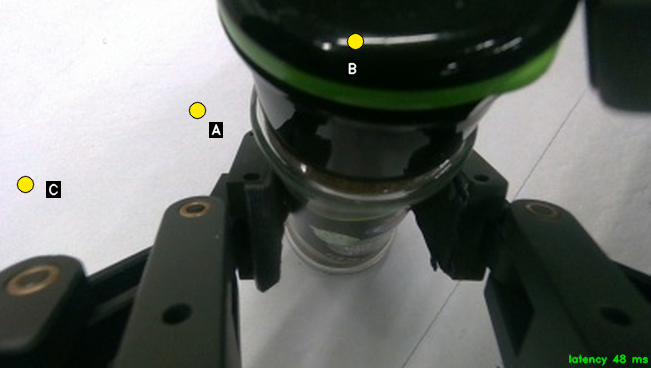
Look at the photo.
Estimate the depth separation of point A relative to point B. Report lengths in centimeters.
12.7 centimeters
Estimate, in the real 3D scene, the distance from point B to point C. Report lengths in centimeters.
16.7 centimeters
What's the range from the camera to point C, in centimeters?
14.2 centimeters
